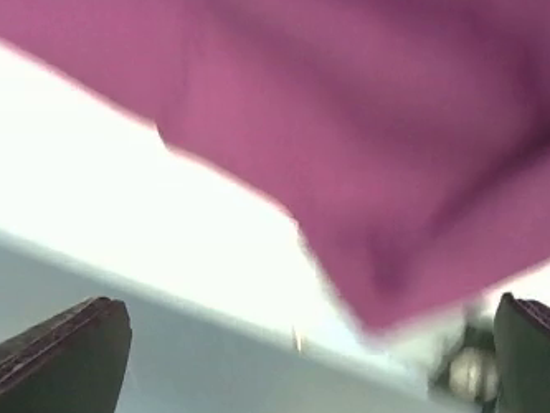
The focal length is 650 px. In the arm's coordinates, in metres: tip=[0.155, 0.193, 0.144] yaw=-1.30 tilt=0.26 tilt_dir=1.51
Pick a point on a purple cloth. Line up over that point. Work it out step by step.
Purple cloth: at (471, 42)
Spot straight below the gripper: (394, 17)
Gap right in the image ≈ 0.030 m
Gap up in the image ≈ -0.005 m
Image right, in the arm's axes = (cos(yaw), sin(yaw)) = (cos(-1.30), sin(-1.30)) = (0.267, -0.964)
Image up, in the arm's axes = (-sin(yaw), cos(yaw)) = (0.964, 0.267)
Move = gap right * image right + gap up * image up = 0.030 * (0.267, -0.964) + (-0.005) * (0.964, 0.267) = (0.003, -0.030) m
Goal = tip + move = (0.155, 0.193) + (0.003, -0.030) = (0.158, 0.163) m
Length of the move = sqrt(0.003^2 + (-0.030)^2) = 0.030 m
Lined up to begin with (within 0.02 m)? 0.030 >= 0.02, so no
